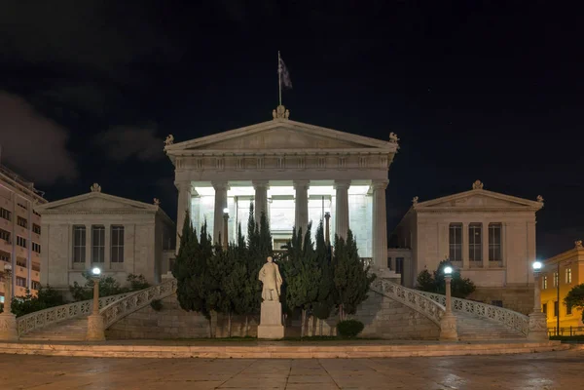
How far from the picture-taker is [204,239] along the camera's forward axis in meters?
43.8

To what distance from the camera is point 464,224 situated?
6525 cm

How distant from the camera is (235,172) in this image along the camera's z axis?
62562 mm

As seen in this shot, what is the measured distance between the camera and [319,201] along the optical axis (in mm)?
69250

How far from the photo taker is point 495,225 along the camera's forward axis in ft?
217

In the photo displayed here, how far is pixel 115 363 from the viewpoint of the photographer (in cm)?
2236

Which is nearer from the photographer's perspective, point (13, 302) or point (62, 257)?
point (13, 302)

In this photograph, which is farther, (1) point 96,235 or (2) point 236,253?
(1) point 96,235

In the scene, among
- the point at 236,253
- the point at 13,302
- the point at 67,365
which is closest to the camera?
the point at 67,365

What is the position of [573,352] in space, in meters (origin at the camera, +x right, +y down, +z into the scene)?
(10.94, 6.10, 28.53)

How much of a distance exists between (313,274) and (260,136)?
2289cm

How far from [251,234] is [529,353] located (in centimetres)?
1919

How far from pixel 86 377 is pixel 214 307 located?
25961 mm

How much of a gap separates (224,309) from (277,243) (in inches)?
1081

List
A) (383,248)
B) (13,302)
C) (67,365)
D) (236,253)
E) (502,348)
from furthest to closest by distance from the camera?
(383,248), (13,302), (236,253), (502,348), (67,365)

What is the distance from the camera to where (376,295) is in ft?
161

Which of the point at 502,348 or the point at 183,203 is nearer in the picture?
the point at 502,348

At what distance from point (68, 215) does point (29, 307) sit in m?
18.1

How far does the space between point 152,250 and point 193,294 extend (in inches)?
936

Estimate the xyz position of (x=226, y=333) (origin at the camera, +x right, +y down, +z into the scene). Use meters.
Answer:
(-4.19, 8.85, 46.88)

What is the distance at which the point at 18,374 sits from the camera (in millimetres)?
18766

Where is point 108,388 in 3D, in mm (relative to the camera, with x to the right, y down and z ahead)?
(-3891, 4098, 15586)

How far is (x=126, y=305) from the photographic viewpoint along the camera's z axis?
45.2m
